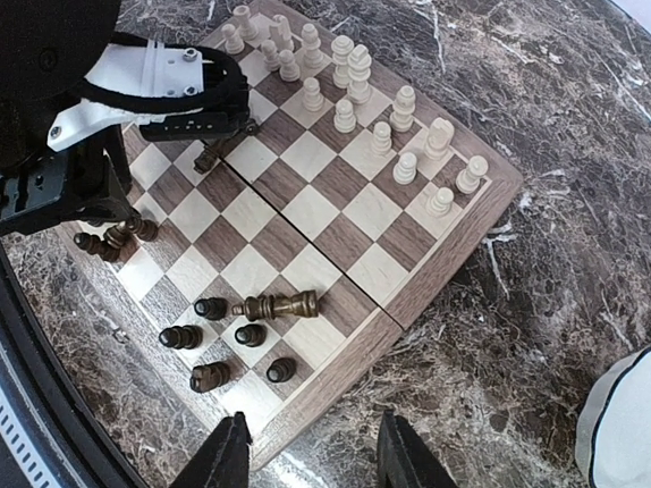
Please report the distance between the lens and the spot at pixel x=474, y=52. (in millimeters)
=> 314 millimeters
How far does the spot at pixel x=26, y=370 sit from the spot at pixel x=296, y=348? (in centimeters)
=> 27.0 centimeters
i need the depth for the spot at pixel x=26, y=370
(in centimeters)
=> 27.9 centimeters
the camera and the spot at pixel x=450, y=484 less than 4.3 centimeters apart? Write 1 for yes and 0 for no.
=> 0
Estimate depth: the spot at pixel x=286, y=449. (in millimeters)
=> 255 millimeters
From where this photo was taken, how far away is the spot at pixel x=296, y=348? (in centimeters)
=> 24.6 centimeters
